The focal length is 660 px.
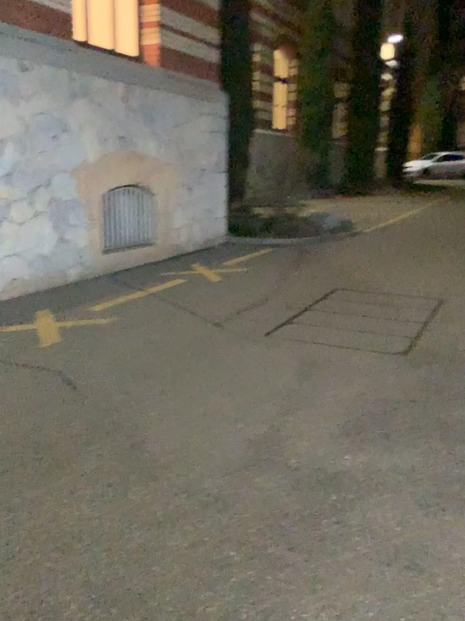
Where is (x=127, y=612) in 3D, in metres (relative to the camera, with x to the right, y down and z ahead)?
(-0.35, 1.01, 2.19)

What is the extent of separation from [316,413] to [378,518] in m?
1.11

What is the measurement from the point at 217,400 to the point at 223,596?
175 cm

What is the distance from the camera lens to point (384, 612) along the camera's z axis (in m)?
2.21

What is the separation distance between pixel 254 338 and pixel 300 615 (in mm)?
2892

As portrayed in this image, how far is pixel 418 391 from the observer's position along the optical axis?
415 centimetres

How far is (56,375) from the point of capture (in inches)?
169

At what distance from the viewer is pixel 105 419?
12.1 ft

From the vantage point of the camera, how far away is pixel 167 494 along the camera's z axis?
9.64 ft

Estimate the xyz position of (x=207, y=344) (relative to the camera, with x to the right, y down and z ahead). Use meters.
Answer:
(-0.18, 0.25, 4.83)

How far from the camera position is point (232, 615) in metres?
2.18

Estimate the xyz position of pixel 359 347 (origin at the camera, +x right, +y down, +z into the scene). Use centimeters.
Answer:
(94, 28, 483)

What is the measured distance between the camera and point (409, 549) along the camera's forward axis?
8.39ft

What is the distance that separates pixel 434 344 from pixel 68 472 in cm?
291

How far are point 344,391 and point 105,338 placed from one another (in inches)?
73.3

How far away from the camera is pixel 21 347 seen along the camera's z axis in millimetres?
4803

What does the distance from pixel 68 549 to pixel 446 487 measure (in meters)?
1.70

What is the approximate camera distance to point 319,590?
2311 mm
